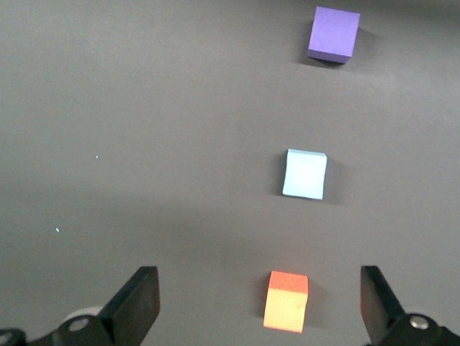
The blue block seen at (x=305, y=174) has a width of 6.1 cm.
Between the orange block seen at (x=286, y=301) and the purple block seen at (x=334, y=33), the distance is 39.9 cm.
